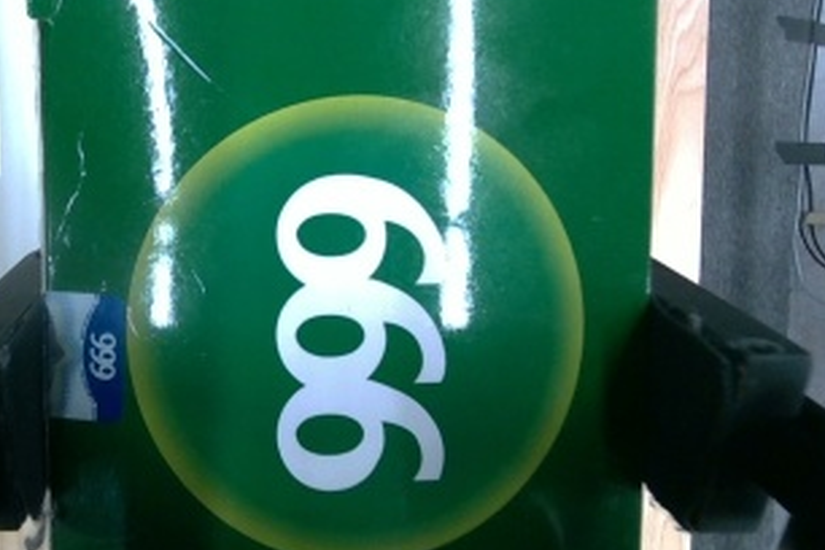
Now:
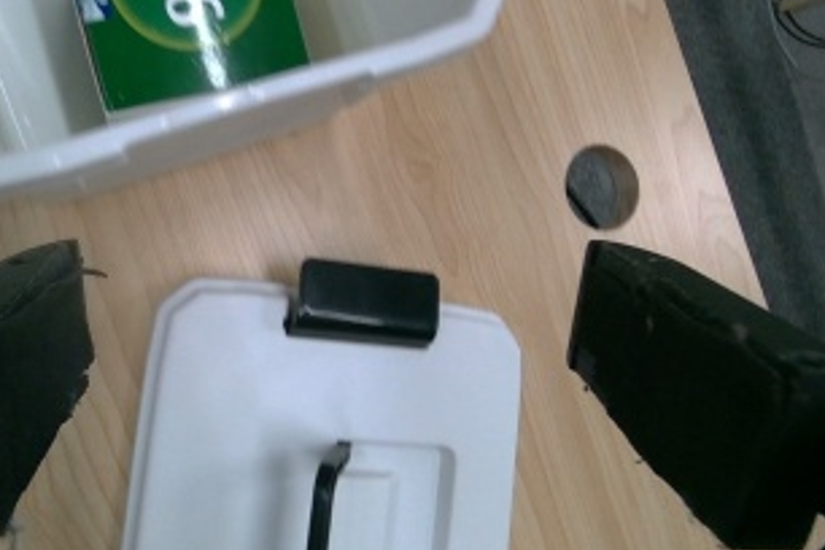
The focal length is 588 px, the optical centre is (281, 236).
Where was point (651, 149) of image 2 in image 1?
hidden
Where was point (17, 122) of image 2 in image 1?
hidden
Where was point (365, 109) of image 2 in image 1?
hidden
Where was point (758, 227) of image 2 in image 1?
hidden
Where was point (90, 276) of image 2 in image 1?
hidden
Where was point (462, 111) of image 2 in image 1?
hidden
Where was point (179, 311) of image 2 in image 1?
hidden
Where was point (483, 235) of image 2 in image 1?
hidden
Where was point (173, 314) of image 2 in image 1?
hidden
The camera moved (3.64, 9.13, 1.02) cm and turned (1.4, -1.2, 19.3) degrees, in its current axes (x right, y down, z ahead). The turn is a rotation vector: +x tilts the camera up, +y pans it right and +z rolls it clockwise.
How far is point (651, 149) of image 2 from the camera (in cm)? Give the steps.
In image 1: hidden, so can't triangulate
Depth by eye ≈ 33.8 cm
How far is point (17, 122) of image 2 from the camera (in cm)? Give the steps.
In image 1: hidden, so can't triangulate
Depth by eye ≈ 26.2 cm
